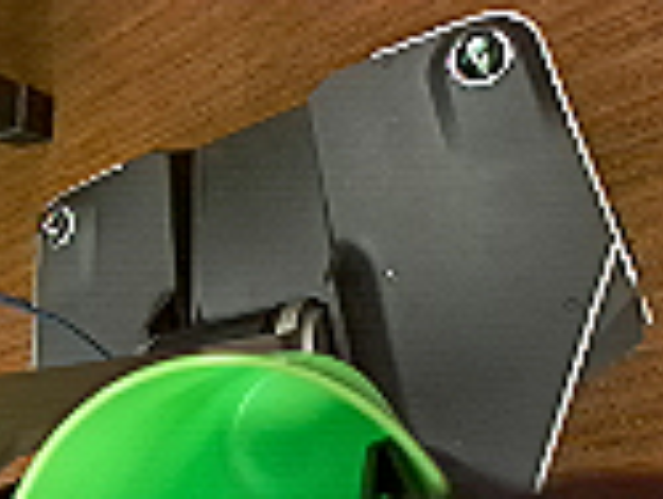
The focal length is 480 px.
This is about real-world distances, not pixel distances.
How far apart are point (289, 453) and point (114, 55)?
908 millimetres

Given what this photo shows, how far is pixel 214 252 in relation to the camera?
56.2 cm

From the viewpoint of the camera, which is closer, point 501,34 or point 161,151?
point 501,34

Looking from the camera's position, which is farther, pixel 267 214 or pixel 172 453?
pixel 267 214

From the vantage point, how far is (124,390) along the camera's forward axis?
0.125 metres

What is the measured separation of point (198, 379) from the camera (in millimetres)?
143

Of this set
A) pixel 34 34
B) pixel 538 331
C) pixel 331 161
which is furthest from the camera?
pixel 34 34

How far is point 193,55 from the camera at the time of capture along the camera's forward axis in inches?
29.73

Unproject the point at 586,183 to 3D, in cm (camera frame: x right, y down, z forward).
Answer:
(20.3, -5.3, 38.2)

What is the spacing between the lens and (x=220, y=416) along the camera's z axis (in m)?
0.163

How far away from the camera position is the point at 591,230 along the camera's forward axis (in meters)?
0.372

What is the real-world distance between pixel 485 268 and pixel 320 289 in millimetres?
161

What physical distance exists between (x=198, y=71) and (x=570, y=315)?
0.623 meters

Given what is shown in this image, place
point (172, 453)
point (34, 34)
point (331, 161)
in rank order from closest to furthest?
1. point (172, 453)
2. point (331, 161)
3. point (34, 34)

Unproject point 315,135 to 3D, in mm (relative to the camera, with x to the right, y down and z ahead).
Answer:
(-16, -118, 496)

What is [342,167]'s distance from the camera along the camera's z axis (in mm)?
475

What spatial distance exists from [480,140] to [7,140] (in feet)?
2.833

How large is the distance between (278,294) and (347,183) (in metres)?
0.137

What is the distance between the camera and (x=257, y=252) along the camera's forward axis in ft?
1.752

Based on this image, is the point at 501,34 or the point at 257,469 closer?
the point at 257,469

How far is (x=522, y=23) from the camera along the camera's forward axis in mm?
430

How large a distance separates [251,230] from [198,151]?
0.161m

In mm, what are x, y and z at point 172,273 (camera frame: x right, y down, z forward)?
(-177, 27, 536)
